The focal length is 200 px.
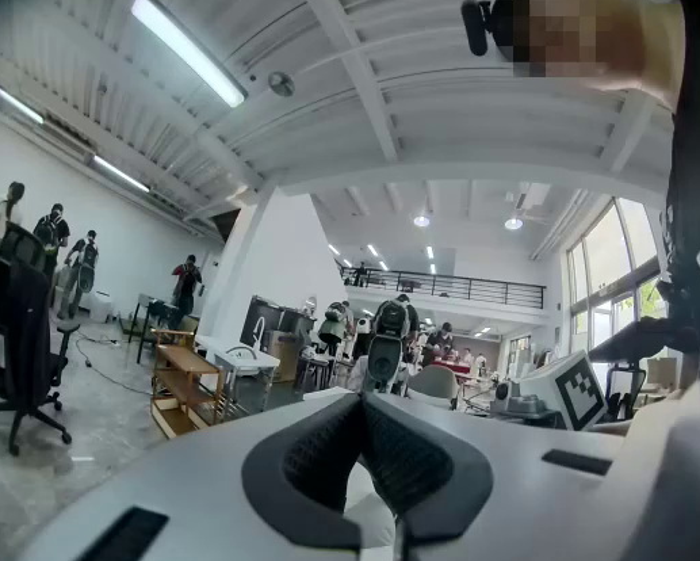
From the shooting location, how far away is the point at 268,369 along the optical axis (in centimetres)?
177.1

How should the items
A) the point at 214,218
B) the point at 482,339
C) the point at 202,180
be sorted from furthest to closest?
the point at 482,339 > the point at 214,218 > the point at 202,180

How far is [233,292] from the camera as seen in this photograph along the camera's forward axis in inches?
82.90

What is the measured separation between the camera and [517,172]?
1372mm

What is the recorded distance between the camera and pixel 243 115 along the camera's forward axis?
1715 millimetres

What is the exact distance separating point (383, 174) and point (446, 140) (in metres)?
0.677

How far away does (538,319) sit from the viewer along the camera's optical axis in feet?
17.852

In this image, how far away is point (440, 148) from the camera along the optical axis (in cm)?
163.7

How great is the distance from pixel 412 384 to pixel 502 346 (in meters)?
7.245

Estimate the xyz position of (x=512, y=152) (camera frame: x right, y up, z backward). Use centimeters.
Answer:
(140.2, 114.8, -134.0)

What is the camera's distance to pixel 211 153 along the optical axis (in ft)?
6.745

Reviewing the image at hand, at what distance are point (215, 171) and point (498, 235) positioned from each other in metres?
8.574

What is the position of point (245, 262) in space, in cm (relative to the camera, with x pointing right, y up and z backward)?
(-118.3, 21.4, -220.0)

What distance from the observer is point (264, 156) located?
7.560ft

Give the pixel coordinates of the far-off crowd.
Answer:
[394, 331]

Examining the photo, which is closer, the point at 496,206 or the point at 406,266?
the point at 496,206

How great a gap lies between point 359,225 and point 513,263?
6.083 metres

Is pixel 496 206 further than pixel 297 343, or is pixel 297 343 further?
pixel 496 206
